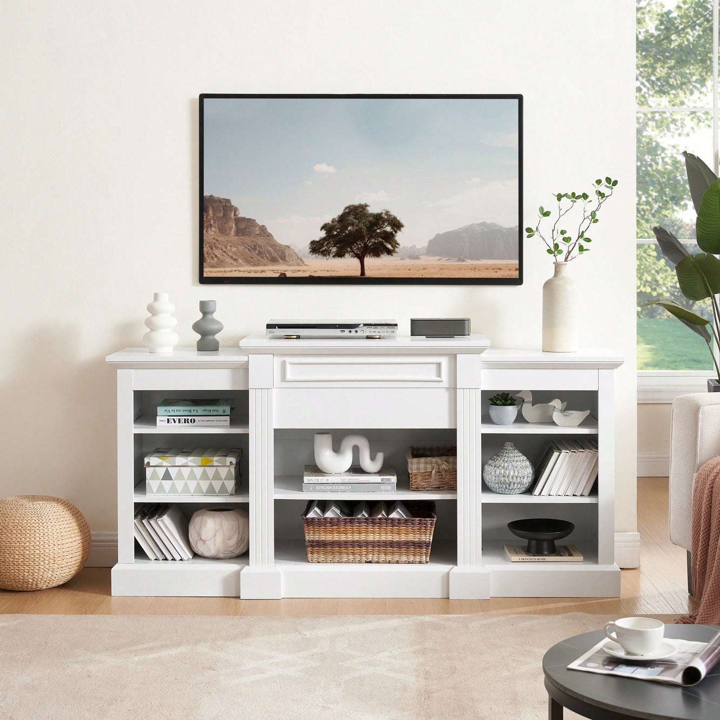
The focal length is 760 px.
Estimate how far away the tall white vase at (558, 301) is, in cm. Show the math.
Edges: (560, 261), (560, 352)
Actual span: about 35.2 cm
Span in the image = 352 - 261 = 91 px
Distance from the camera = focal length * actual span / span in the image = 760 * 35.2 / 91 = 294.0 cm
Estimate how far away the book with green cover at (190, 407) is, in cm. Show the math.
Edges: (157, 407), (231, 407)
Actual span: about 28.7 cm
Span in the image = 231 - 157 = 74 px
Distance from the camera = focal length * actual span / span in the image = 760 * 28.7 / 74 = 294.8 cm
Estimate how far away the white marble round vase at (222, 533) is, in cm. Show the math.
Edges: (188, 533), (248, 533)
Actual span: about 23.4 cm
Span in the image = 248 - 188 = 60 px
Distance from the camera = focal length * actual span / span in the image = 760 * 23.4 / 60 = 296.4 cm
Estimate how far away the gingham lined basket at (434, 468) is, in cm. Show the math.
Edges: (407, 467), (456, 467)
Actual span: about 19.1 cm
Span in the image = 456 - 407 = 49 px
Distance from the camera = focal length * actual span / span in the image = 760 * 19.1 / 49 = 296.2 cm
